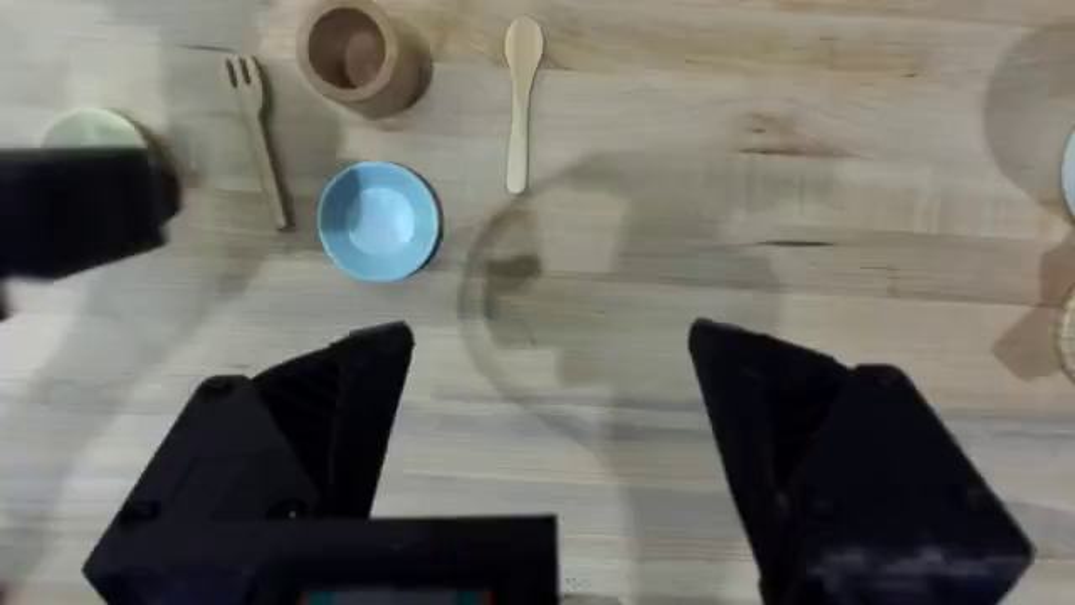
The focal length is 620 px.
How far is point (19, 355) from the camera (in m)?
0.422
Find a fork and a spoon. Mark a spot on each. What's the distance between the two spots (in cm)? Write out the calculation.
Fork: pixel (244, 84), depth ≈ 39.9 cm
Spoon: pixel (524, 41), depth ≈ 39.4 cm
Gap in the image plane ≈ 18.4 cm
Depth gap = 39.9 − 39.4 = 0.5 cm
Straight-line distance = √(gap in the image plane² + depth gap²) = √(18.4² + 0.5²) = 18.4 cm
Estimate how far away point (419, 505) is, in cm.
43.8
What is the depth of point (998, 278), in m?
0.419
